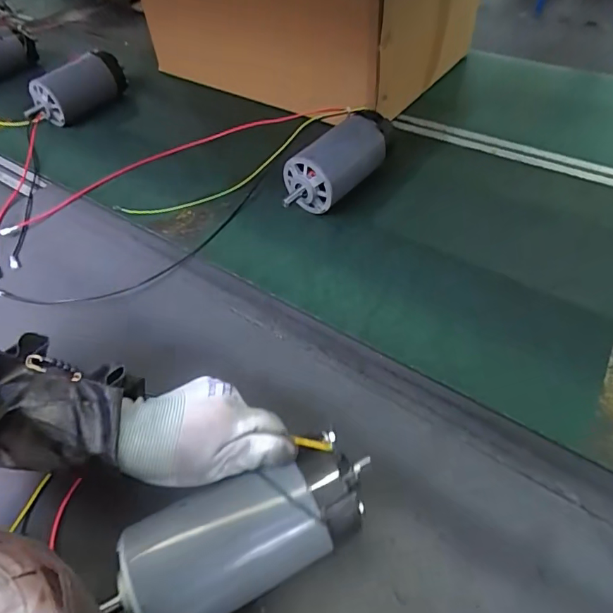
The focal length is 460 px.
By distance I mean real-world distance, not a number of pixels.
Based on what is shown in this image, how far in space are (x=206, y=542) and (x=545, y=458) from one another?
11.05 inches

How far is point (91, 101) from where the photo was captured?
903 mm

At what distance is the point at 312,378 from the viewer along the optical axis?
17.74 inches

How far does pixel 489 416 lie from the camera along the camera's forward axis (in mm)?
415

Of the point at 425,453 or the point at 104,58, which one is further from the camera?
the point at 104,58

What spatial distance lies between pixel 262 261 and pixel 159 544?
324 millimetres

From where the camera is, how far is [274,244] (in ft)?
1.85

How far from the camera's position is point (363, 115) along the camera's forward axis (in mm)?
649

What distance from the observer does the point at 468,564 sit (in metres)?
0.34

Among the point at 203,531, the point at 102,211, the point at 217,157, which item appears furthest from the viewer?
the point at 217,157

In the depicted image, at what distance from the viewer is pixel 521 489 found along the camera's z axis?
37.0 centimetres

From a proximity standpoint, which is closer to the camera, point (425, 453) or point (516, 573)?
point (516, 573)

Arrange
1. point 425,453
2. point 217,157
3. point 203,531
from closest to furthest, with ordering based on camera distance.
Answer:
point 203,531 < point 425,453 < point 217,157

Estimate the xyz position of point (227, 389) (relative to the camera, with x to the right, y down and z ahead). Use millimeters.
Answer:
(-59, 62, 341)

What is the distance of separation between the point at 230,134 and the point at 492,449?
0.60m

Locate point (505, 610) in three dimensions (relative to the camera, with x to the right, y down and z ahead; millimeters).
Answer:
(139, 212, 320)

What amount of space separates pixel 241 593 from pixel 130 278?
14.74 inches

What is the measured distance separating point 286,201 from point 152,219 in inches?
7.44

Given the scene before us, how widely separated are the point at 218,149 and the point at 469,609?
0.71m

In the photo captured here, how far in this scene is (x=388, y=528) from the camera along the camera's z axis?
0.36 metres

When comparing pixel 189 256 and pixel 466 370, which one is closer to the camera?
pixel 466 370

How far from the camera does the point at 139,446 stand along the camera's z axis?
1.001ft

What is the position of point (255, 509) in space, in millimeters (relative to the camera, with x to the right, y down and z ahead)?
(-37, 147, 332)
